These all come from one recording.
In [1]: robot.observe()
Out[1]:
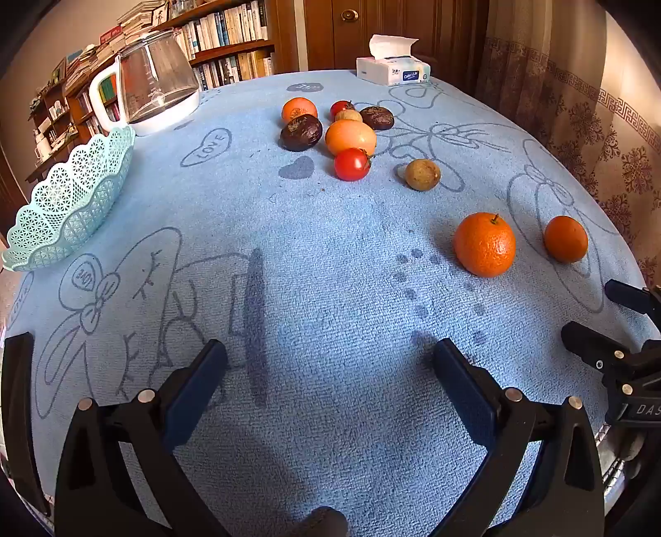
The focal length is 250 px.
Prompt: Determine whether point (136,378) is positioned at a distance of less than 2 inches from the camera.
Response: No.

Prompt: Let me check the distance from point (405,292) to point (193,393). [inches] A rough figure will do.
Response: ~4 inches.

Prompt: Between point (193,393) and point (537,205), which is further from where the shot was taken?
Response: Point (537,205).

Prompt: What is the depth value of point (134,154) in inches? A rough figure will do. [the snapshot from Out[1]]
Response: ~10 inches.

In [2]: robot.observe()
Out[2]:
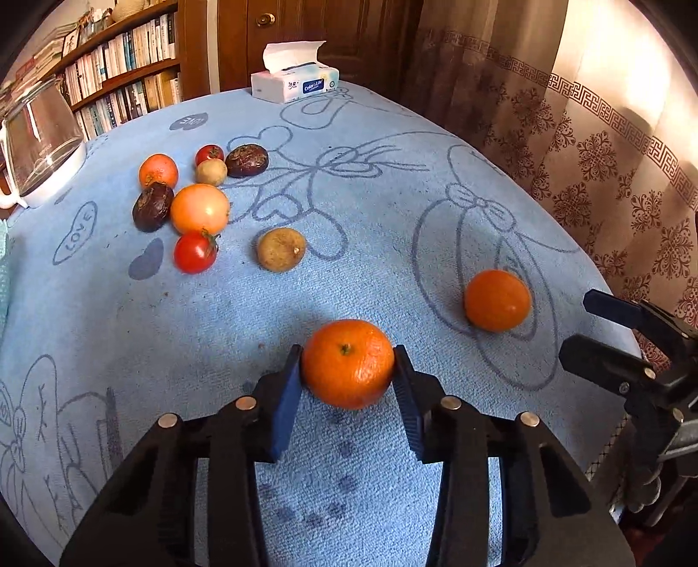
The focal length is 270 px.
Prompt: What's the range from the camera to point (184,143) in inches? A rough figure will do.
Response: ~10 inches.

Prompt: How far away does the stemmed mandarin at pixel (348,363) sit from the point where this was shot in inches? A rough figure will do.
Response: ~4 inches.

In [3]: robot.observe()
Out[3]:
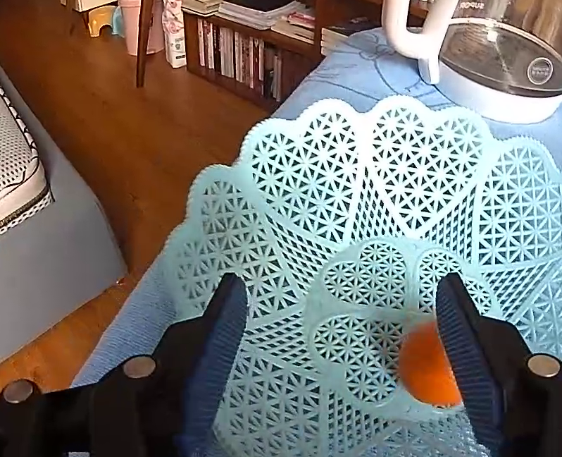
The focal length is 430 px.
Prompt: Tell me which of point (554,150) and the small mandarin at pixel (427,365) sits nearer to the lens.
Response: The small mandarin at pixel (427,365).

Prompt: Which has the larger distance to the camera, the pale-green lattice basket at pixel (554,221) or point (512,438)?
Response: The pale-green lattice basket at pixel (554,221).

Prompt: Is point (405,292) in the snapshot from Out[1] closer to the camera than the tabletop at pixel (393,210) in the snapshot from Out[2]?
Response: Yes.

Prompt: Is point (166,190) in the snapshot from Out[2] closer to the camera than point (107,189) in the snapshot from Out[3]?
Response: Yes.

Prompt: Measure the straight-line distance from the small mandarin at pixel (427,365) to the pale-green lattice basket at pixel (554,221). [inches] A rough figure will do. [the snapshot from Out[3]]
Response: ~4 inches.

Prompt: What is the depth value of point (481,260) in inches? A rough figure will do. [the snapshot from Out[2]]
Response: ~7 inches.

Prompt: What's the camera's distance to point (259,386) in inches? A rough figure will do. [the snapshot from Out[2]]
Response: ~4 inches.

